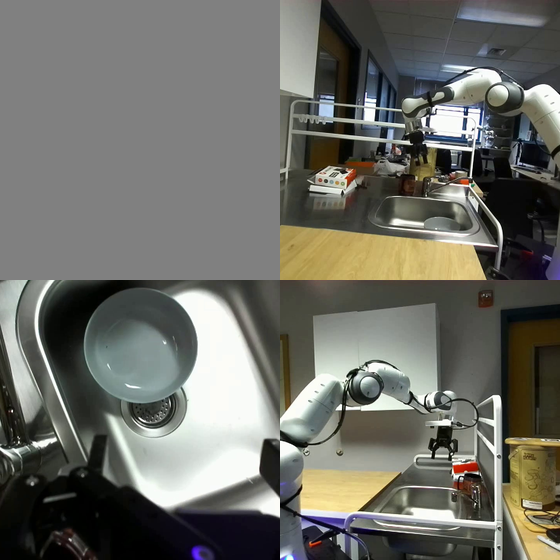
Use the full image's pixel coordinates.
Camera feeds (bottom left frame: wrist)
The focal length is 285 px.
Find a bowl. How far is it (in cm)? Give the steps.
Pixel: (140, 344)
Endpoints: (83, 345), (197, 345)
Size in pixels = 197 - 83 = 114 px
Real size ~ 18.0 cm
Depth = focal length * real size / size in pixels = 285 * 18.0 / 114 = 45.0 cm
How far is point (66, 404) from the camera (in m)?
0.36
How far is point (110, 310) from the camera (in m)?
0.46
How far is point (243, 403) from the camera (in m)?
0.50
